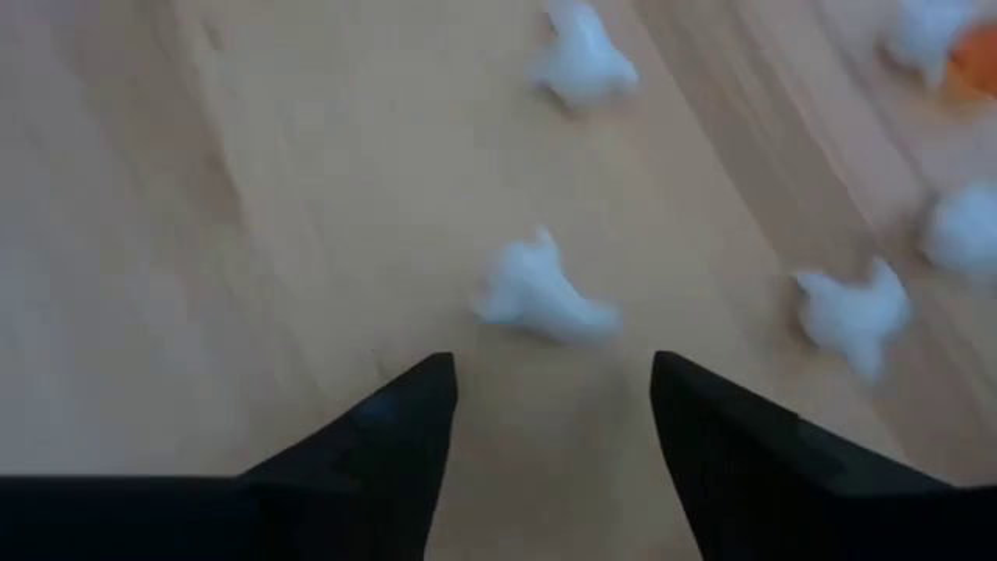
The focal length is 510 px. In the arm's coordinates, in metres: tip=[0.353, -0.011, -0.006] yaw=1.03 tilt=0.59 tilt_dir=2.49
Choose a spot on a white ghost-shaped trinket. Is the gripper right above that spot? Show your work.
White ghost-shaped trinket: pixel (544, 296)
Going straight down, the gripper lands at: (549, 369)
Gap right in the image ≈ -0.002 m
Gap up in the image ≈ 0.016 m
Image right, in the arm's axes = (cos(yaw), sin(yaw)) = (cos(1.03), sin(1.03)) = (0.515, 0.857)
Image up, in the arm's axes = (-sin(yaw), cos(yaw)) = (-0.857, 0.515)
Move = gap right * image right + gap up * image up = -0.002 * (0.515, 0.857) + 0.016 * (-0.857, 0.515) = (-0.015, 0.007) m
Target = tip + move = (0.353, -0.011) + (-0.015, 0.007) = (0.338, -0.004) m
Distance to move = sqrt((-0.015)^2 + 0.007^2) = 0.017 m
Lined up (within 0.02 m)? 0.017 < 0.02, so yes
